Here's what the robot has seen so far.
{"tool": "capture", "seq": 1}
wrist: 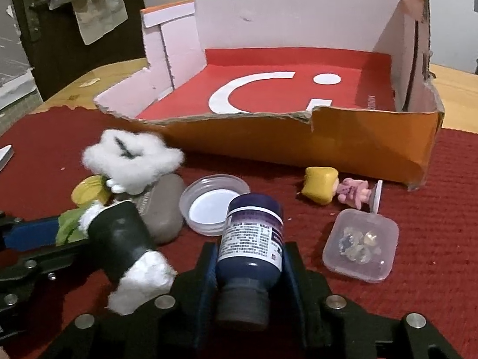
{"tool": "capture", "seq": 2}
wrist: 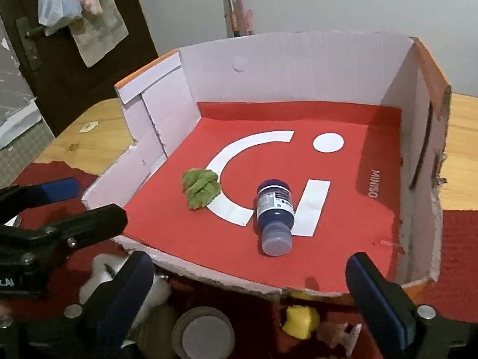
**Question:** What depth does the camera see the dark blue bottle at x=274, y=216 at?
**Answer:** 18.8 centimeters

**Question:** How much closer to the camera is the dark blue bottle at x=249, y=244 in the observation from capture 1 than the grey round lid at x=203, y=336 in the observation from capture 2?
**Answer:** 5.2 centimeters

